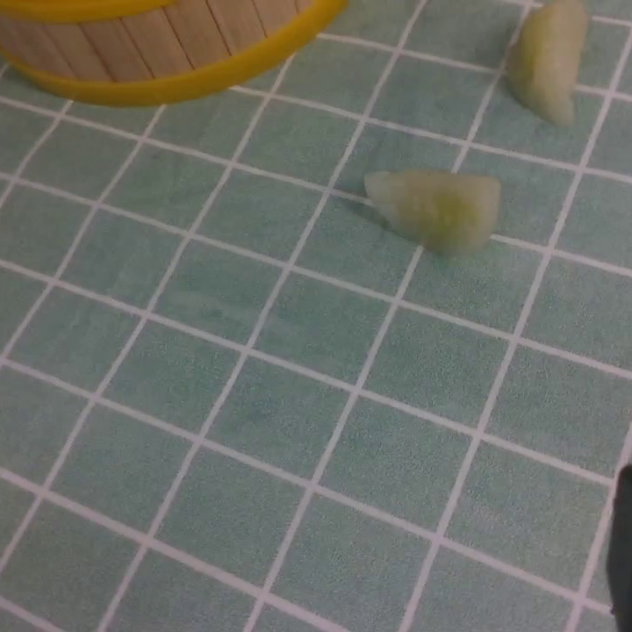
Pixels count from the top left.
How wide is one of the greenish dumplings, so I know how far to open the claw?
3.1 centimeters.
